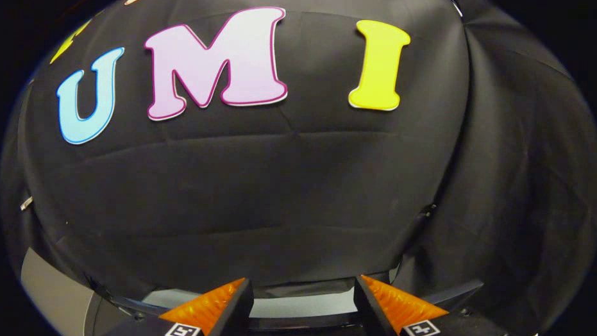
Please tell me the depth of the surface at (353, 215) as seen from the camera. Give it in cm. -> Close to 65.1 cm.
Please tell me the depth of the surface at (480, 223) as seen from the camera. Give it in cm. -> Close to 46.4 cm.
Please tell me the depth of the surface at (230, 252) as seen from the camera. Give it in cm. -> Close to 64.6 cm.
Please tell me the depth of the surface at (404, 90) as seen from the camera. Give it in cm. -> Close to 50.6 cm.
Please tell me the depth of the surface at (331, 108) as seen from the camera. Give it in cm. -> Close to 51.2 cm.
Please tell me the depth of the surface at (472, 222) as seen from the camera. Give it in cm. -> Close to 49.2 cm.
